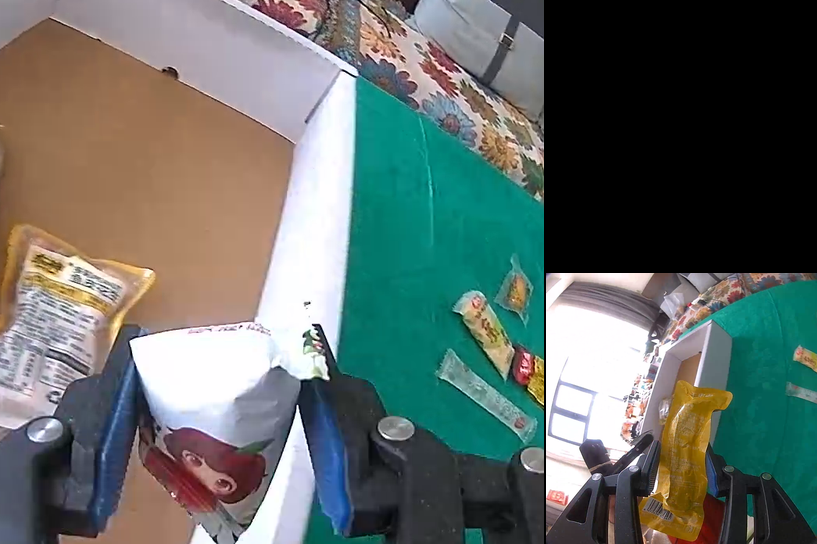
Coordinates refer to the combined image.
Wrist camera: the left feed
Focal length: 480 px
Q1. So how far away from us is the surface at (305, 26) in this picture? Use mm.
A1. 880mm

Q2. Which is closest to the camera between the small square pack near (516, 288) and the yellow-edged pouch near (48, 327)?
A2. The yellow-edged pouch

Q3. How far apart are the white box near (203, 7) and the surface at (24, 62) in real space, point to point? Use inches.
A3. 6.8in

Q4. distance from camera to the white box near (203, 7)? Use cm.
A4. 38.8cm

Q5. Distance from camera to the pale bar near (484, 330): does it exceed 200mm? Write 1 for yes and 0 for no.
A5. 1

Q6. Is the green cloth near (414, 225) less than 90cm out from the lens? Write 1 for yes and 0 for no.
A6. 1

